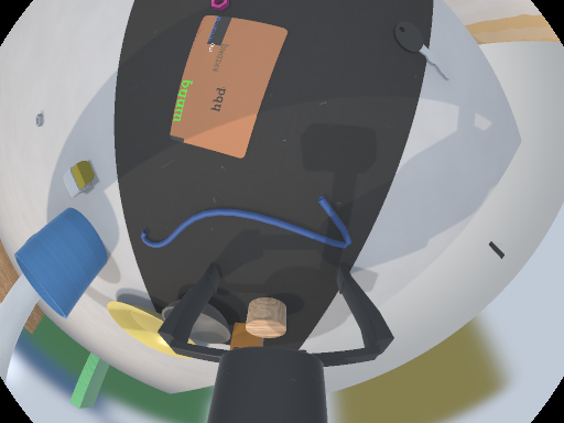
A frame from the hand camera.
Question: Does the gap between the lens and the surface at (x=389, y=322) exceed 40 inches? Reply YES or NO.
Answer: YES

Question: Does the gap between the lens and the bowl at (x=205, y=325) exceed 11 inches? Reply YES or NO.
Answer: NO

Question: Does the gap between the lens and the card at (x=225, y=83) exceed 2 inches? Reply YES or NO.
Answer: YES

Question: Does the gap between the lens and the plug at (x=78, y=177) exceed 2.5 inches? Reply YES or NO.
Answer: YES

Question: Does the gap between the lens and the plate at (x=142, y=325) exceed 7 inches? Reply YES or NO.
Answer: YES

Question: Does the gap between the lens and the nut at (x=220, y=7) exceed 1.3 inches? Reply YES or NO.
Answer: YES

